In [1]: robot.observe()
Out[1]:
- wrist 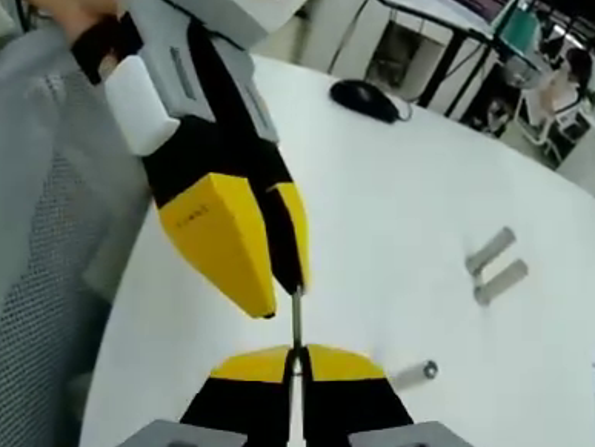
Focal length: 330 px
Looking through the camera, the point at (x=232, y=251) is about ten centimetres away.
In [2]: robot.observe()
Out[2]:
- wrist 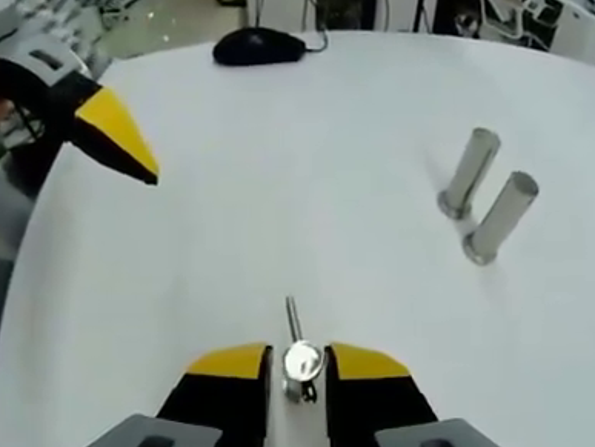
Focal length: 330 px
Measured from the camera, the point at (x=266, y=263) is nineteen centimetres away.
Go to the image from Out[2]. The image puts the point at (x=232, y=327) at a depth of seventeen centimetres.
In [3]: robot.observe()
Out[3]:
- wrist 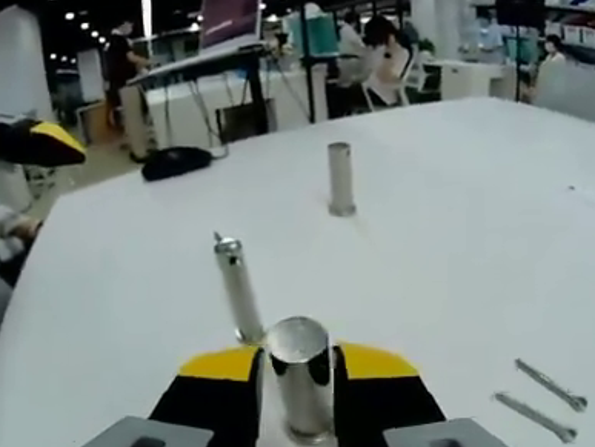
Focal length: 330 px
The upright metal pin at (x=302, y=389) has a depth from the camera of ten centimetres.
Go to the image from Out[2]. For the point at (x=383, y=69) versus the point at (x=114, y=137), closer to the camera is the point at (x=114, y=137).
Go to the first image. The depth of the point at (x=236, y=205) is ten centimetres.
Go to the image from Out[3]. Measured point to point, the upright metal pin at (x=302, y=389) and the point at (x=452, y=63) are three hundred fifty-three centimetres apart.
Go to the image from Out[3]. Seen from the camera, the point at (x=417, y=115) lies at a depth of sixty-four centimetres.
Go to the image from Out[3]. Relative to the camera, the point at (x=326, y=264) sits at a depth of twenty-four centimetres.
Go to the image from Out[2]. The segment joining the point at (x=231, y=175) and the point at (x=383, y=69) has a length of twenty-three centimetres.
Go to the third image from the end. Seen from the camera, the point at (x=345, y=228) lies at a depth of thirty-one centimetres.
